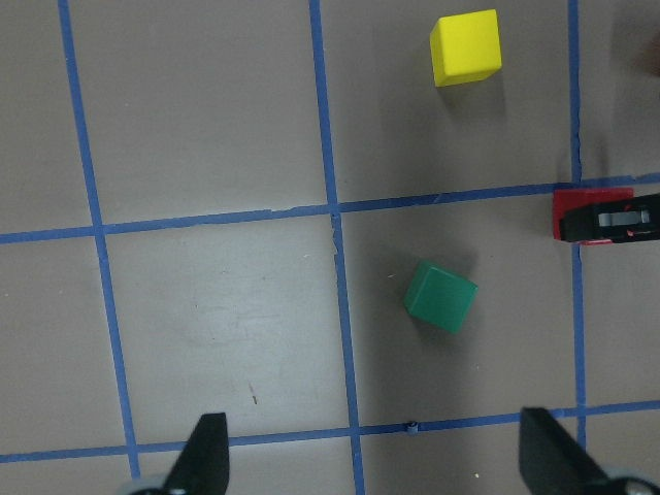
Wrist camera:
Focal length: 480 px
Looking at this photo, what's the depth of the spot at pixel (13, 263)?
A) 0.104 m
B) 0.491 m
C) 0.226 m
B) 0.491 m

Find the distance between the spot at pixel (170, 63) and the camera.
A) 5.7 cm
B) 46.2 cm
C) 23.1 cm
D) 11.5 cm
B) 46.2 cm

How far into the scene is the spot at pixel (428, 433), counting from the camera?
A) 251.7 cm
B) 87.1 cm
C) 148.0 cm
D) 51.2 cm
D) 51.2 cm

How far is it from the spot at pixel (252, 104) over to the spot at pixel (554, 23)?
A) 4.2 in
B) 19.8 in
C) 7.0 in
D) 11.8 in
D) 11.8 in

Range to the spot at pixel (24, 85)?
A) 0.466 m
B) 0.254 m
A) 0.466 m

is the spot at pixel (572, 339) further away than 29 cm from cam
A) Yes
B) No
A) Yes

